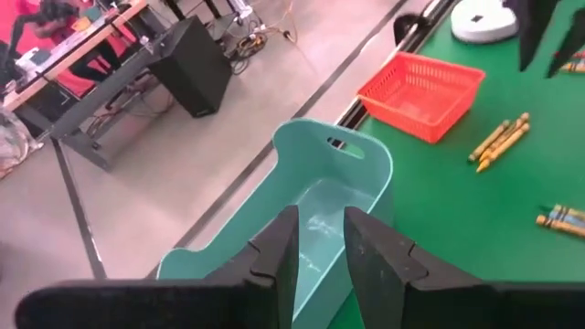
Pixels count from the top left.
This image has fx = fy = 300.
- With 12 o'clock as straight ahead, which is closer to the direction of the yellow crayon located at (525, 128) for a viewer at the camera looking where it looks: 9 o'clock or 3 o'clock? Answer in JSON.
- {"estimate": "3 o'clock"}
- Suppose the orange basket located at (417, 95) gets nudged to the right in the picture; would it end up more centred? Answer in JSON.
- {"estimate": "no"}
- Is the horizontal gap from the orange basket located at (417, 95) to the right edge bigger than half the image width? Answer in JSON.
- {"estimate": "no"}
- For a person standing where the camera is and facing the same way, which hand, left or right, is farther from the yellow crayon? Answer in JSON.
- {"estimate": "left"}
